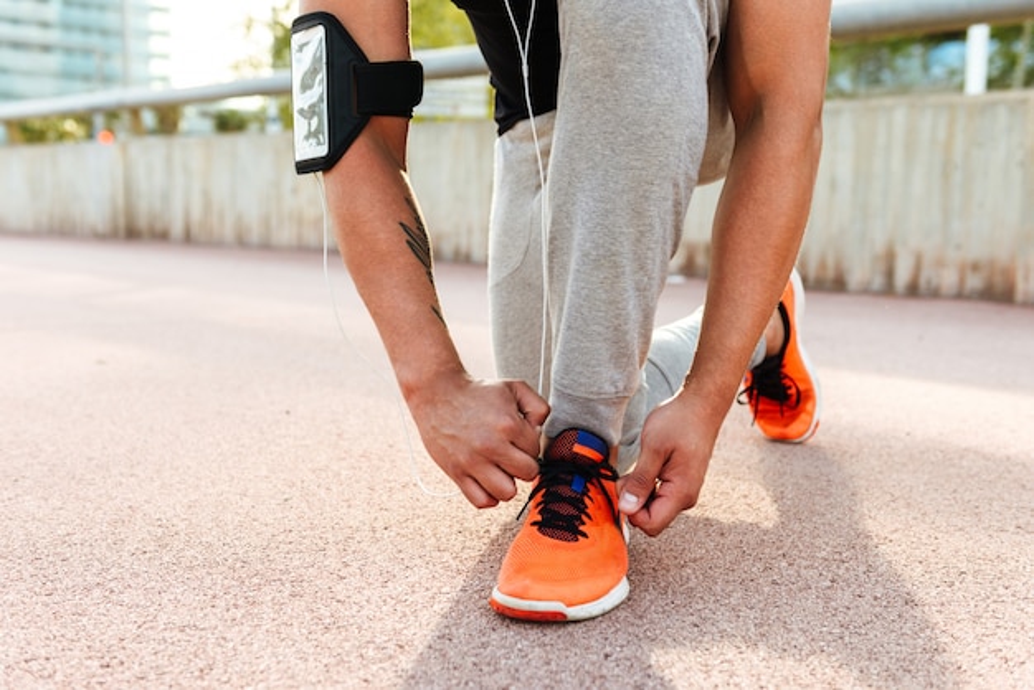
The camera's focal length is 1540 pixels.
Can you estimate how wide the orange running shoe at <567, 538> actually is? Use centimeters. 9.5 centimeters.
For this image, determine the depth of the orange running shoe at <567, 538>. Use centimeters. 135.3 centimeters.
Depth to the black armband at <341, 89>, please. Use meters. 1.442 meters.
